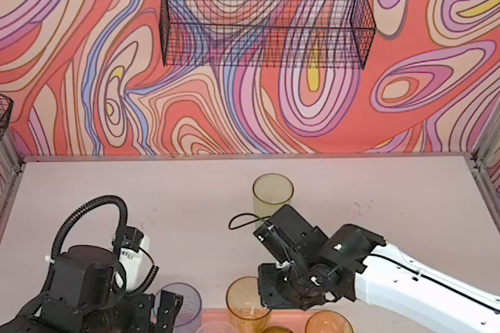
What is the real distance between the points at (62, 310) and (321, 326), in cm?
49.4
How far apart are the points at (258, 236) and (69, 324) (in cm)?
26.4
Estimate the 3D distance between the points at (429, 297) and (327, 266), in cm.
11.9
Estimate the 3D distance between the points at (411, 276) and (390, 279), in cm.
2.2
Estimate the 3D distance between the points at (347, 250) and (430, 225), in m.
0.61
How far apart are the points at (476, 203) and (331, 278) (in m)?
0.75
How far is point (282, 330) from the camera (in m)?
0.85
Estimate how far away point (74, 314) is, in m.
0.54
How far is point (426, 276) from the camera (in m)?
0.53
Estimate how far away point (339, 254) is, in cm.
57.6
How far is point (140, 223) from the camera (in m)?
1.10
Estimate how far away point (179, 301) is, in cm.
71.4
